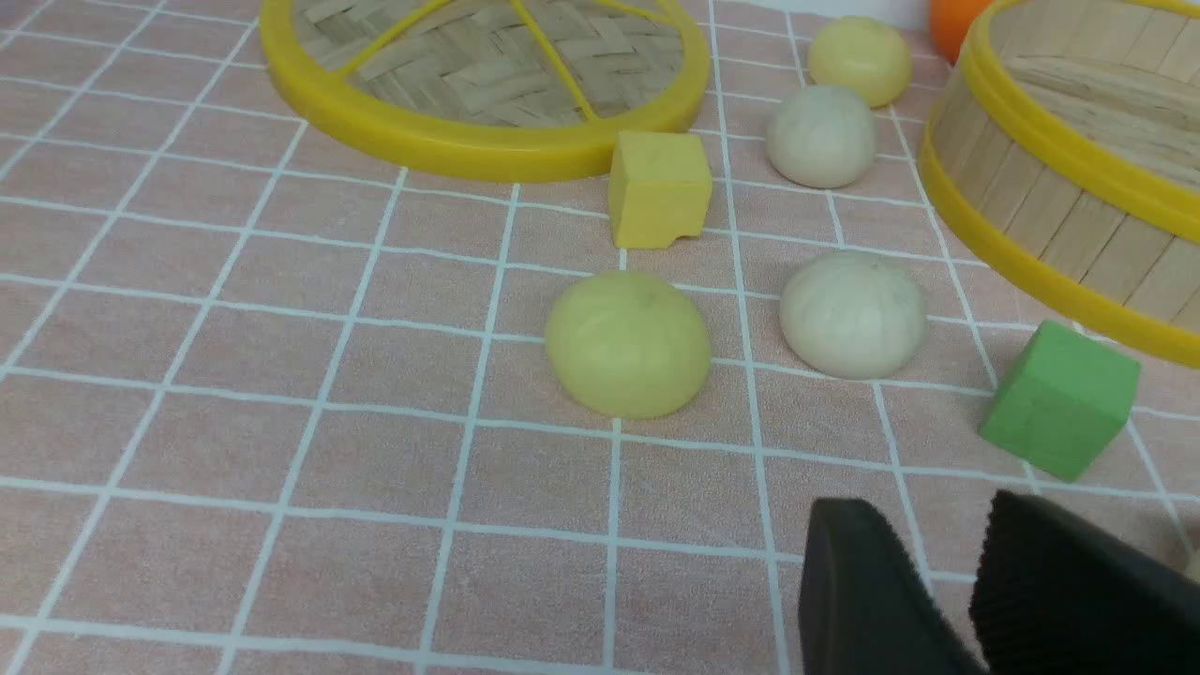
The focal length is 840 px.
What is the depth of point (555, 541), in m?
0.252
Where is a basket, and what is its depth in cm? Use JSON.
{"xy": [1060, 148], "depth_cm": 34.3}
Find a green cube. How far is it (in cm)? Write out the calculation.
Position in the image: (1069, 387)
Edge pixels: (1032, 464), (1094, 341)
Size in pixels = √((1094 − 1032)² + (464 − 341)²) = 138 px
Real size ≈ 4.8 cm
Depth = focal length × real size ÷ size in pixels = 840 × 4.8 ÷ 138 = 29.2 cm
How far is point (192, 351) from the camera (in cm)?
28.0
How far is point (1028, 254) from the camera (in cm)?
36.7
